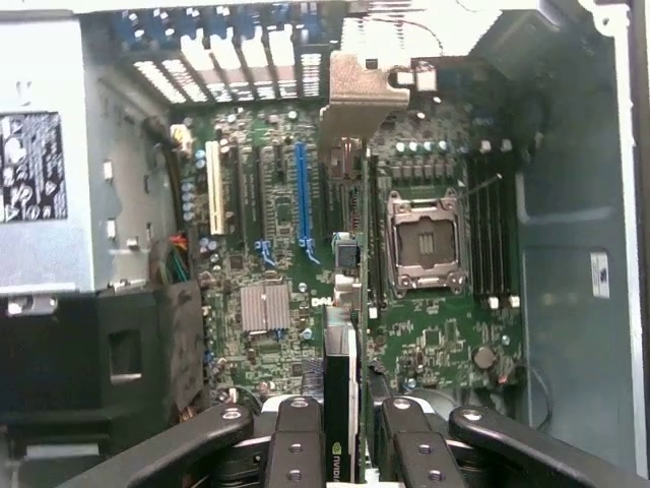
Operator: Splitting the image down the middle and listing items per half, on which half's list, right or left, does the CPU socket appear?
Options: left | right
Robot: right
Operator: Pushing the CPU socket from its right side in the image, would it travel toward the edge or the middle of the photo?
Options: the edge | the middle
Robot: the middle
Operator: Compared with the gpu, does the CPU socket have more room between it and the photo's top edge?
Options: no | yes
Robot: no
